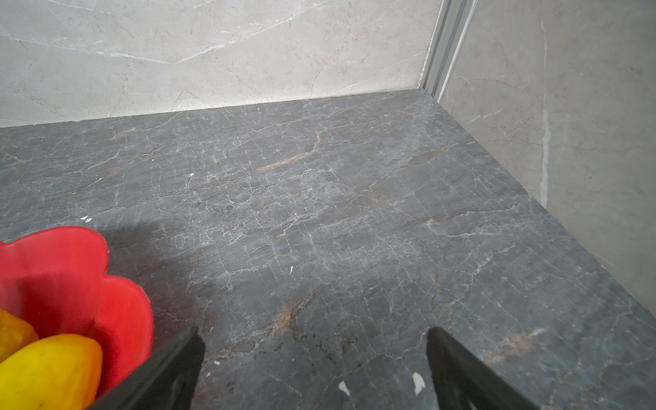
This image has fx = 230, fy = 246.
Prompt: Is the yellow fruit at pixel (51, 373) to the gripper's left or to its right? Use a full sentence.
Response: The side of the gripper that the yellow fruit at pixel (51, 373) is on is the left.

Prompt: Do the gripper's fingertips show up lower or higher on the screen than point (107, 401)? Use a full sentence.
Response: In the shot, the gripper's fingertips appear higher than point (107, 401).

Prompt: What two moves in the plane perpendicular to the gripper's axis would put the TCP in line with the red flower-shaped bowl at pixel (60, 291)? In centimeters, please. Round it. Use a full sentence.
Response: The sideways and vertical offset from the gripper's axis to the red flower-shaped bowl at pixel (60, 291) is 18 centimeters to the left and 4 centimeters down.

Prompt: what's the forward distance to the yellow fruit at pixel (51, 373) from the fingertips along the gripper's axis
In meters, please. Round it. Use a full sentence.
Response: In the gripper's forward direction, the gap from the tips to the yellow fruit at pixel (51, 373) measures 0.01 meters.

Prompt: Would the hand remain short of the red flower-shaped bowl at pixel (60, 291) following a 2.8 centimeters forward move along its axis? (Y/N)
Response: Y.

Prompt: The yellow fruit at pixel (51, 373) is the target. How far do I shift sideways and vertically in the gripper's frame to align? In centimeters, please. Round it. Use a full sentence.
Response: To line the gripper up with the yellow fruit at pixel (51, 373) in its own frame, it should move 14 centimeters to the left and 4 centimeters down.

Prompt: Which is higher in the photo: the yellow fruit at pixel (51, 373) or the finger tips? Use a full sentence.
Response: In the photo, the finger tips appear higher than the yellow fruit at pixel (51, 373).

